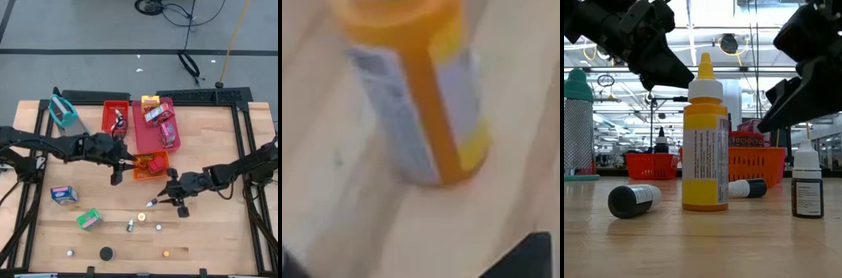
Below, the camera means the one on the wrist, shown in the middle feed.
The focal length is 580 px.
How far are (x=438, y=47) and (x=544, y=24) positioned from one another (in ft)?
0.335

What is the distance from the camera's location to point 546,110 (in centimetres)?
21.5

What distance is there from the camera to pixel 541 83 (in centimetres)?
22.4

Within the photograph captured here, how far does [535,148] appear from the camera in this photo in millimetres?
206

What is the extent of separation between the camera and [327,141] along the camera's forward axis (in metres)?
0.228

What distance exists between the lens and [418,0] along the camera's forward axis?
14.6 cm

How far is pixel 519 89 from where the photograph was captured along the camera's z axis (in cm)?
22.4

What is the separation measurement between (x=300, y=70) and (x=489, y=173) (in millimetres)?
95

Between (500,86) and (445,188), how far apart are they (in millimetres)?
49

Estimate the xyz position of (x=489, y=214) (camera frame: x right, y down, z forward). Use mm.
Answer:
(23, 25, 195)

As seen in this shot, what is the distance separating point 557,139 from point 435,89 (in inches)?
2.48

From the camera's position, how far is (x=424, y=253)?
0.627ft

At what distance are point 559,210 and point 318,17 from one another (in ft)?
0.468

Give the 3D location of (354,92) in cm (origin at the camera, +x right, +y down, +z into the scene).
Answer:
(-2.4, -1.8, 24.0)

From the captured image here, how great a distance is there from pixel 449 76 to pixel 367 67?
0.072 feet

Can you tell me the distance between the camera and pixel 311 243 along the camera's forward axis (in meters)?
0.203

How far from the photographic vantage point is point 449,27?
15.4 centimetres

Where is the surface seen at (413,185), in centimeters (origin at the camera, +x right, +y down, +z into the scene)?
(-0.1, 1.6, 20.7)
